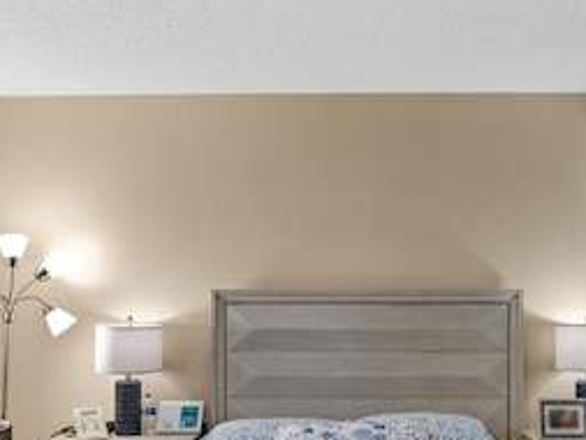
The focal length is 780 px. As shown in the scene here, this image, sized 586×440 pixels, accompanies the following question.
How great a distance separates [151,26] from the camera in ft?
11.1

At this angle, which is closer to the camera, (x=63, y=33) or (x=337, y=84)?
(x=63, y=33)

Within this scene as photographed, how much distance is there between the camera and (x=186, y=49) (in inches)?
144

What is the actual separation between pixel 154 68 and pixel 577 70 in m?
2.05

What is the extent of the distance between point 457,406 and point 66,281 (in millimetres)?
2231

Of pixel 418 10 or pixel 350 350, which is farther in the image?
pixel 350 350

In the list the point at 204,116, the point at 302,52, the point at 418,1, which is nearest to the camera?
the point at 418,1

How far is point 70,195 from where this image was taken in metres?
4.42

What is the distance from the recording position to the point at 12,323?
14.4 feet

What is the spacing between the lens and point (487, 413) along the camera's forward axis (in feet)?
12.7

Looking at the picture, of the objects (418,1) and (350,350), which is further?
(350,350)

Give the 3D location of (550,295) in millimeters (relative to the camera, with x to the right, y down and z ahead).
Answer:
(1385, 405, 4052)

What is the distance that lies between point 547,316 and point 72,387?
2.62m

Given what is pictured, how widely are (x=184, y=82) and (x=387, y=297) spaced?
1.52 m

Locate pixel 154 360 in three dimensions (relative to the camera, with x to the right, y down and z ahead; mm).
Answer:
(-707, 730, 4021)

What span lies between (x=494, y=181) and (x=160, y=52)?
181cm

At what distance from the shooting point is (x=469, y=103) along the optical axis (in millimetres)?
4216

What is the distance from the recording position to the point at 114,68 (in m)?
3.96

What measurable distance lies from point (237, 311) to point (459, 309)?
46.0 inches

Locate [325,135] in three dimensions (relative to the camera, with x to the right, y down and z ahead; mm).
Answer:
(187, -441, 4286)

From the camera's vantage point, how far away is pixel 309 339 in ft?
13.3

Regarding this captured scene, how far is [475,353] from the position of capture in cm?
392

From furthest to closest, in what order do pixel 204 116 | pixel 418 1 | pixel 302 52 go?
pixel 204 116
pixel 302 52
pixel 418 1
